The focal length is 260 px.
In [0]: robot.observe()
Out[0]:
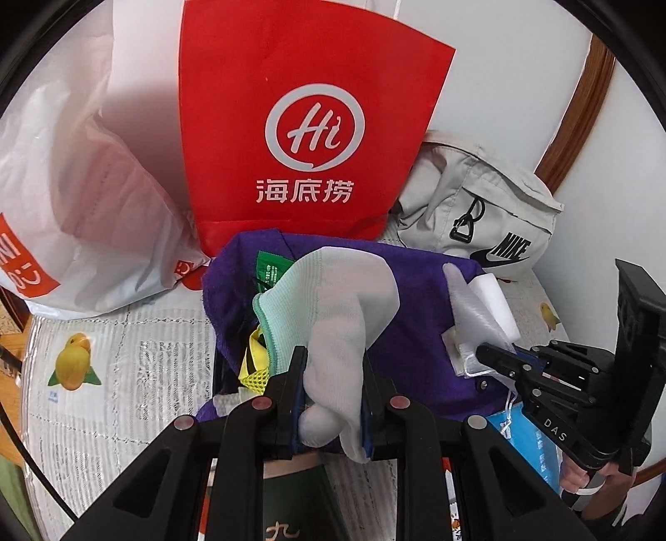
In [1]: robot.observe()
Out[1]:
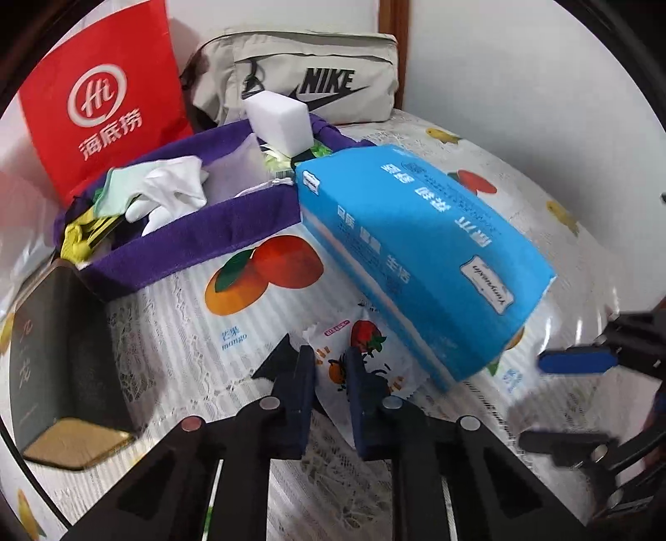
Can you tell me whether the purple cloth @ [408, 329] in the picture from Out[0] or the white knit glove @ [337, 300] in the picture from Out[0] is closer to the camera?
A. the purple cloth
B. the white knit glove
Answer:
B. the white knit glove
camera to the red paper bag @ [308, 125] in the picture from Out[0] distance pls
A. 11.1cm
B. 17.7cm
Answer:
B. 17.7cm
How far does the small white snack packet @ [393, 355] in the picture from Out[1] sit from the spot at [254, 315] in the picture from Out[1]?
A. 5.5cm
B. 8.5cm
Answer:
B. 8.5cm
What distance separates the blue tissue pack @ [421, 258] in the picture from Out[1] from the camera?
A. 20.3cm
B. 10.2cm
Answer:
B. 10.2cm
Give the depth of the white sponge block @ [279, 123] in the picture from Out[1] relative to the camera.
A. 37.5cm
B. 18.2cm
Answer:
B. 18.2cm
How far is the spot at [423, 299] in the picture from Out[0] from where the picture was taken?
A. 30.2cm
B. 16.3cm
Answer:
A. 30.2cm
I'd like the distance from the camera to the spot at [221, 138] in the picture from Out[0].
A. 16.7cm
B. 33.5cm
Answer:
A. 16.7cm
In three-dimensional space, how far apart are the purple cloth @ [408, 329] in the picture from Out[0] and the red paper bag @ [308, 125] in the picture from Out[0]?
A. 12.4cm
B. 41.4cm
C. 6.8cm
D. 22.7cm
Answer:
D. 22.7cm
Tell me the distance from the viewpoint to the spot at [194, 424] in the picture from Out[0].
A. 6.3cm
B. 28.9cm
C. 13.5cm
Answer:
A. 6.3cm
